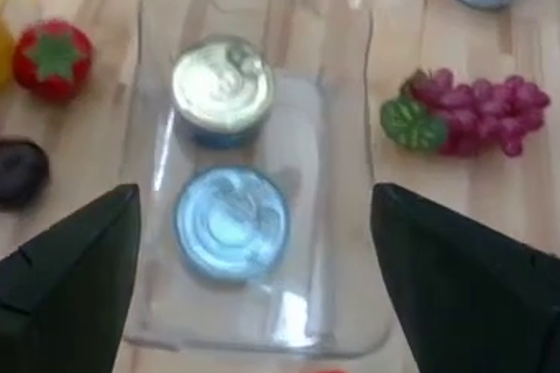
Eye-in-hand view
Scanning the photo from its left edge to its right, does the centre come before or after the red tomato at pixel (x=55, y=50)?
After
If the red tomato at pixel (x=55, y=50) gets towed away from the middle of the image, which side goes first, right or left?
Left
